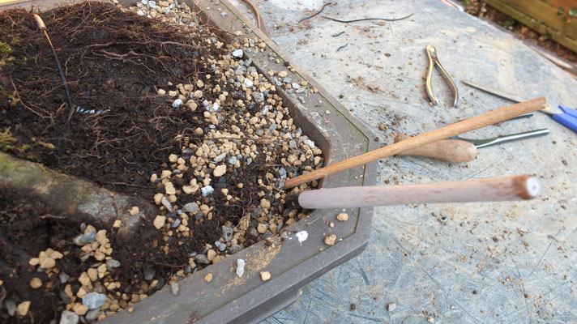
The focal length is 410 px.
The surface at (228,219) closer than the metal pliers at (444,74)?
Answer:
Yep.
Which is farther out, the surface at (281,217) or the surface at (489,50)?
Answer:
surface at (489,50)
the depth at the surface at (570,5), in cm? Leave out the unit.
Answer:
76.8
Say how far the surface at (281,217) is from the surface at (570,5). In cm, please. Leave out the unit.
Answer:
74.6
How far is the surface at (228,219) away from the metal pliers at (444,74), in cm? Leave out the unit.
Answer:
41.1
